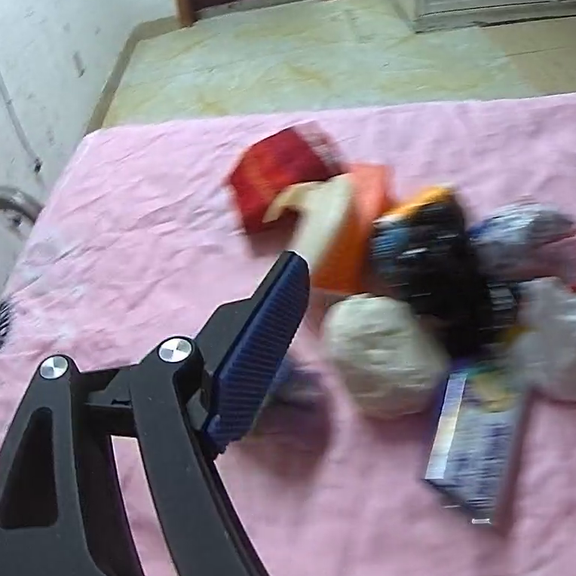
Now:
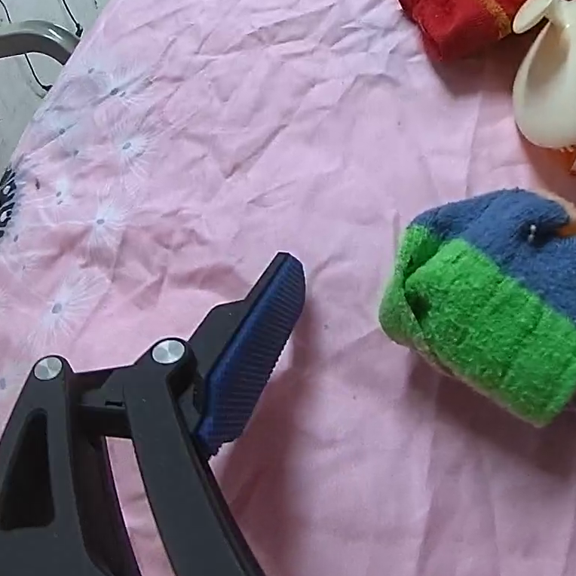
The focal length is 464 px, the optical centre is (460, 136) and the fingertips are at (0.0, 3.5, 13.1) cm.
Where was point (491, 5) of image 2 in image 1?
[267, 198]
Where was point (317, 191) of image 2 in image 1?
[173, 319]
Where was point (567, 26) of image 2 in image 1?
[308, 208]
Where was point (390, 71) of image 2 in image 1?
[219, 242]
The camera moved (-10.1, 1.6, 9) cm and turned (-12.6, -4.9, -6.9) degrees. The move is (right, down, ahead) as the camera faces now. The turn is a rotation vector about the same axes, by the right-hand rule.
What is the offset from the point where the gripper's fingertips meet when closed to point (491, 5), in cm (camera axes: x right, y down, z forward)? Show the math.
Same point in image 1: (267, 198)
Lens distortion: too large to triangulate
Estimated depth ≈ 17.1 cm
Right of the camera = (x - centre x) * depth / focal length = (491 - 460) * 17.1 / 464 = 1.1 cm
Down from the camera = (y - centre y) * depth / focal length = (5 - 136) * 17.1 / 464 = -4.8 cm
From the fingertips = (right, down, depth) - fingertips = (1.1, -4.8, 17.1) - (0.0, 3.5, 13.1) = (1.1, -8.3, 4.0) cm
Would the fingertips close on that exact spot? no
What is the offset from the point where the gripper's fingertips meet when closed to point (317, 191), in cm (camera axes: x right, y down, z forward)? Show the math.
Same point in image 1: (173, 319)
Lens distortion: too large to triangulate
Estimated depth ≈ 14.1 cm
Right of the camera ≈ -4.5 cm
Down from the camera ≈ 1.7 cm
From the fingertips = (right, down, depth) - fingertips = (-4.5, 1.7, 14.1) - (0.0, 3.5, 13.1) = (-4.5, -1.8, 1.0) cm
Would the fingertips close on that exact spot? no
